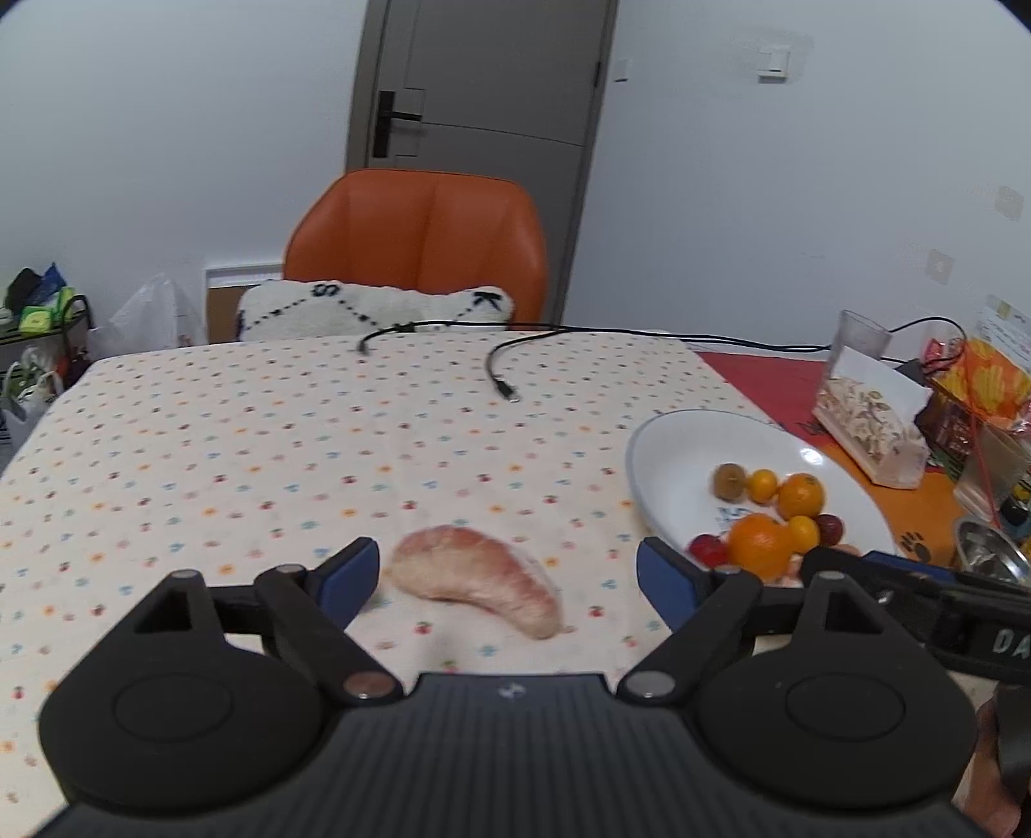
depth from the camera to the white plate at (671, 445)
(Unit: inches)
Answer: 13.2 inches
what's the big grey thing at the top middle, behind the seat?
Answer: it's a grey door with a black handle.
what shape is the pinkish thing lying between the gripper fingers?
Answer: it's a curved crescent, kind of like a fat bean.
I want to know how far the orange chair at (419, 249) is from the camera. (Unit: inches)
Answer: 33.0 inches
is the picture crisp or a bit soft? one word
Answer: soft
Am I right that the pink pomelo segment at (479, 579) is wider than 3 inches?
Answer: No
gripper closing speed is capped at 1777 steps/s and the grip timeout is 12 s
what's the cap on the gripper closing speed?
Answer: it's capped at 1777 steps/s.
